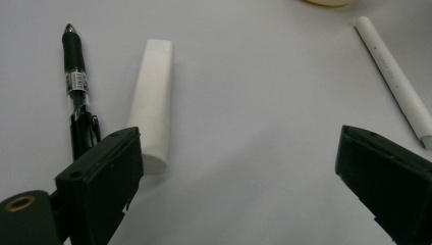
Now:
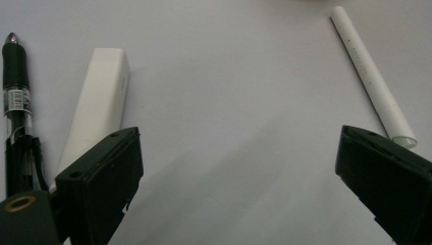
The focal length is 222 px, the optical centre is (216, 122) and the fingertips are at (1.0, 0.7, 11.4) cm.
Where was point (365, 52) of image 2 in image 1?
[391, 58]
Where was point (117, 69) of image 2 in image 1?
[167, 60]
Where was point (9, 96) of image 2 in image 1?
[72, 77]
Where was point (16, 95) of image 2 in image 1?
[78, 77]
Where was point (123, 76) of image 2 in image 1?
[172, 66]
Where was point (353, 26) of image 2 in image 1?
[378, 34]
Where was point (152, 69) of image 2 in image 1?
[194, 63]
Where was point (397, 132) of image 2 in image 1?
[425, 131]
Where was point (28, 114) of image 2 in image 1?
[86, 95]
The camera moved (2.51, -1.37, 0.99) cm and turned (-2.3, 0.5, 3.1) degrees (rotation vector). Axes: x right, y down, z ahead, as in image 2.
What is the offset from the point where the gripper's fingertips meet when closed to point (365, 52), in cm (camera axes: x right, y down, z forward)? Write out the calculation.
Same point in image 1: (391, 58)
Lens distortion: small
Without the rotation = (391, 58) rotated by (2.3, -0.5, -3.1) degrees = (386, 39)
Parallax in x = 386 - 365 = 21 px
Pixels from centre = 386 - 216 = 170 px
Depth = (focal length · move right - pixels from centre · move ahead) / parallax = (222 · 2.51 - 170 · 0.99) / 21 = (557.22 - 168.3) / 21 = 388.92 / 21 = 18.5 cm
Right of the camera ≈ 12.6 cm
Down from the camera ≈ -6.0 cm
From the fingertips = (right, down, depth) - fingertips = (12.6, -6.0, 18.5) - (1.0, 0.7, 11.4) = (11.6, -6.7, 7.1) cm
Between the fingers? no
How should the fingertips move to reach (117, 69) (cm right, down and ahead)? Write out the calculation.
Same point in image 1: (167, 60)
Lens distortion: small
Without the rotation = (167, 60) rotated by (2.3, -0.5, -3.1) degrees = (161, 53)
Parallax in x = 161 - 117 = 44 px
Pixels from centre = 161 - 216 = -55 px
Depth = (focal length · move right - pixels from centre · move ahead) / parallax = (222 · 2.51 - (-55) · 0.99) / 44 = (557.22 - (-54.45)) / 44 = 611.67 / 44 = 13.9 cm
Right of the camera = (x - centre x) · depth / focal length = (117 - 216) · 13.9 / 222 = -6.2 cm
Down from the camera = (y - centre y) · depth / focal length = (69 - 122) · 13.9 / 222 = -3.3 cm
From the fingertips = (right, down, depth) - fingertips = (-6.2, -3.3, 13.9) - (1.0, 0.7, 11.4) = (-7.2, -4.0, 2.5) cm
Between the fingers? no
